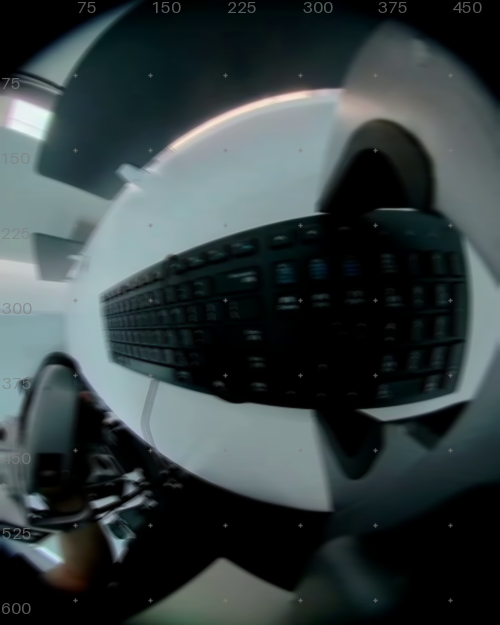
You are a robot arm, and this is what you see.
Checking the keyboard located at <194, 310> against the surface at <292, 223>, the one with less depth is the surface at <292, 223>.
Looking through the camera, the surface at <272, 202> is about 11.5 centimeters away.
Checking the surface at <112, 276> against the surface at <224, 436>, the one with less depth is the surface at <224, 436>.
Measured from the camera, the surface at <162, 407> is 17.4 centimeters away.
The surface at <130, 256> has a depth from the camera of 20.8 centimeters.
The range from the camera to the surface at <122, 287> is 14.8 centimeters.
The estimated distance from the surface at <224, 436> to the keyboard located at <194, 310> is 14.0 centimeters.
